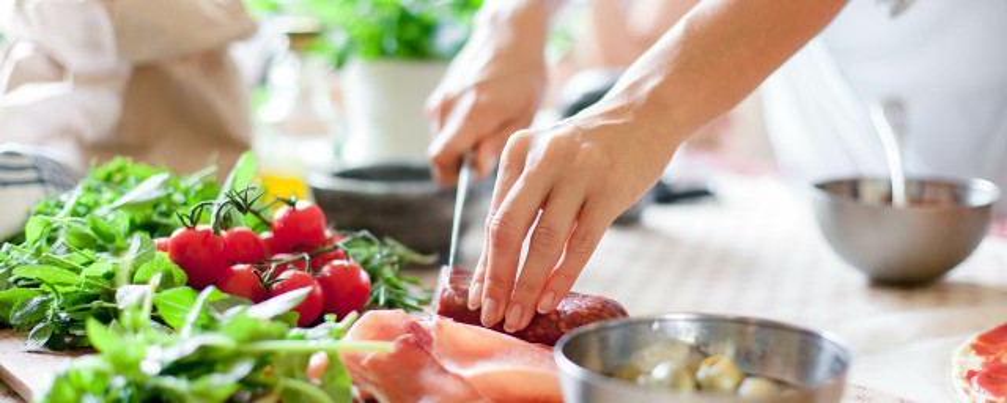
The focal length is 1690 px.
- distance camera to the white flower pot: 1.8 metres
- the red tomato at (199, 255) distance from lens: 1.1 metres
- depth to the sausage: 1.1 metres
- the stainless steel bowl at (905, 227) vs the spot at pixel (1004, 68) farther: the spot at pixel (1004, 68)
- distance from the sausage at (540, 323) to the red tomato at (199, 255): 0.2 metres
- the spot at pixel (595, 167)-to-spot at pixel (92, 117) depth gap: 0.4 metres
